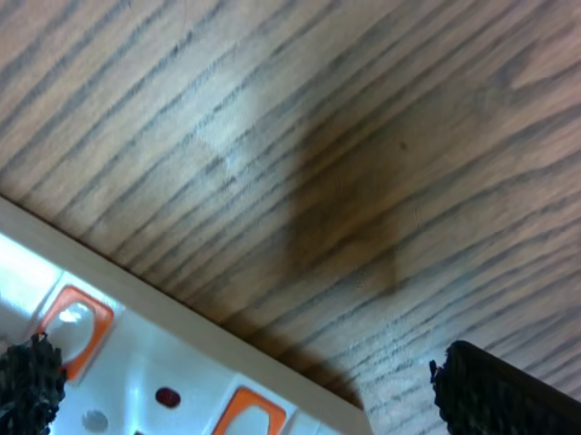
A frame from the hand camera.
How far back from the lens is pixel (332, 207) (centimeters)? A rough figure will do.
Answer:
12 centimeters
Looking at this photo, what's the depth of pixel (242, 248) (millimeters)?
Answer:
118 millimeters
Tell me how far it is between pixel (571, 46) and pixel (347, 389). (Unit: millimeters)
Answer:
116 millimeters
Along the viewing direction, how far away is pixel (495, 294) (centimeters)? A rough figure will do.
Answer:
12 centimeters
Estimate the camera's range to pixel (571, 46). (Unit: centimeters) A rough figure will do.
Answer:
11 centimeters
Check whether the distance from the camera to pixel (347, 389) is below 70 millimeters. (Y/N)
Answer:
N
